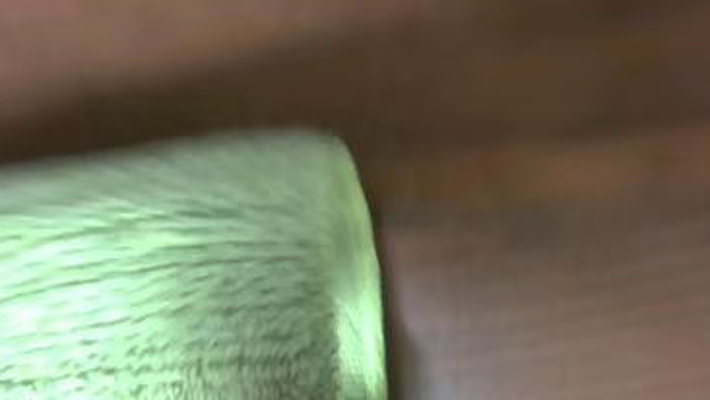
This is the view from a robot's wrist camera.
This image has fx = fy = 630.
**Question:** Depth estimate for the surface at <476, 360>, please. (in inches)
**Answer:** about 6.1 in

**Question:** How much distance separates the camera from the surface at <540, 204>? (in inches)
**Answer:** about 6.0 in

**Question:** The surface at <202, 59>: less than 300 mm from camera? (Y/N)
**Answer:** Y

